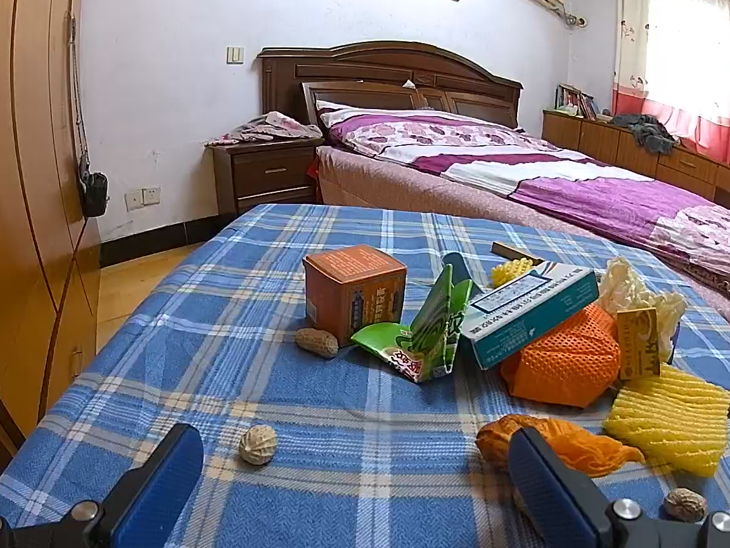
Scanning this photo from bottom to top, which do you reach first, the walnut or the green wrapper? the walnut
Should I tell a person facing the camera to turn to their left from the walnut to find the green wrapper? yes
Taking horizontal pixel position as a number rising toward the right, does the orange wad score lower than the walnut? no
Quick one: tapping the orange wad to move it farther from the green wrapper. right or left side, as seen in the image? left
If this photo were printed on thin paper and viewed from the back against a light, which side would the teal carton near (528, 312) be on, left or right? left
